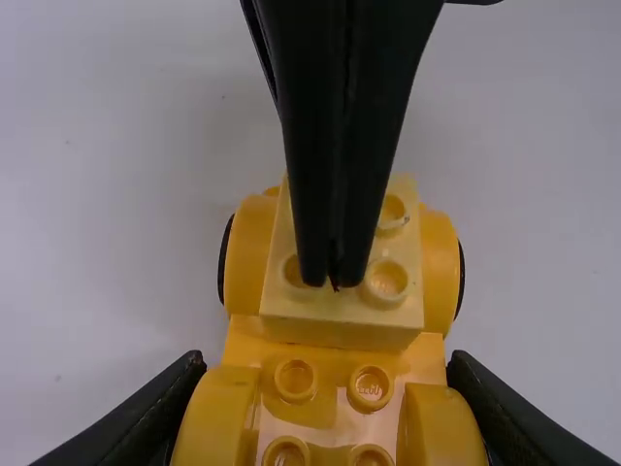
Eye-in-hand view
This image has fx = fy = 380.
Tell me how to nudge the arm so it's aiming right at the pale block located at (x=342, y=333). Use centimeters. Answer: 0.4 cm to the right, then 2.1 cm up
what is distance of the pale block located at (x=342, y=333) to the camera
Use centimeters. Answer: ~7.7 cm
